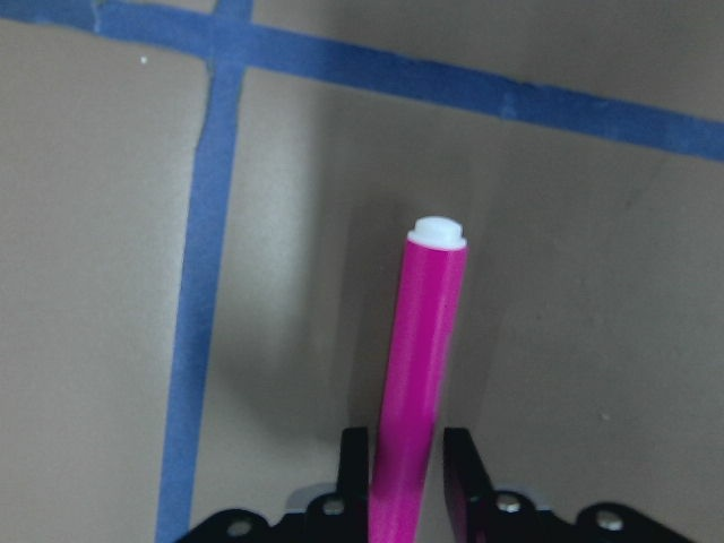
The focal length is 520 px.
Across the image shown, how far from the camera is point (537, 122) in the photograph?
13.5 cm

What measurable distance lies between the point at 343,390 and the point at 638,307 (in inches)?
3.47

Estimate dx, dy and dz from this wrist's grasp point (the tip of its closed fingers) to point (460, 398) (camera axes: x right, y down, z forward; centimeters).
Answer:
(1.6, -2.0, -0.5)

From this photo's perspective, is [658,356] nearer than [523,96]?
No

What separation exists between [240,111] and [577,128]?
8.6 cm

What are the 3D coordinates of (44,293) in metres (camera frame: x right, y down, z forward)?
(-0.087, 0.005, 0.142)

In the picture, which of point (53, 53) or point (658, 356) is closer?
point (53, 53)

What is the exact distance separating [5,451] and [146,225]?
8.3 centimetres

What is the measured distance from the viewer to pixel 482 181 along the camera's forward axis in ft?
0.455

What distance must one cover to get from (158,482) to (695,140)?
0.591 ft

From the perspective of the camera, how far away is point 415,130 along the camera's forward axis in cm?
13.4

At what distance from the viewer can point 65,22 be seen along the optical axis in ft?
0.408

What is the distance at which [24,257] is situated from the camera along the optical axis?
0.455 ft

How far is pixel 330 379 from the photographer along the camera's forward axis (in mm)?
152

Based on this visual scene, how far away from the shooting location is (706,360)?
0.509 feet

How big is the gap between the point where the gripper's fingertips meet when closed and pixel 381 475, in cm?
1.7

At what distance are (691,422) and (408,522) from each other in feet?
0.302

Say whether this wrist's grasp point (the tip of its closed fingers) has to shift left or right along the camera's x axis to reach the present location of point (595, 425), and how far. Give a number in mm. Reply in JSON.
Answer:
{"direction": "right", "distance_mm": 58}

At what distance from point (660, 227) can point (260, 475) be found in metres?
0.136

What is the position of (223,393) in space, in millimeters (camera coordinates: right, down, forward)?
(-41, 35, 152)

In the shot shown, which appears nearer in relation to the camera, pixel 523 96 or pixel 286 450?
pixel 523 96

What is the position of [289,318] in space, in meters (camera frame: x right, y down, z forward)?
(-0.021, 0.013, 0.147)

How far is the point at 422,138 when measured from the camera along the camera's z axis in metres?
0.135

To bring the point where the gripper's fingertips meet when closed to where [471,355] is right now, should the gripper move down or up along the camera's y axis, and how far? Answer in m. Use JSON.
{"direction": "up", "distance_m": 0.034}

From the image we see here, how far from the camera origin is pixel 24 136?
131 mm
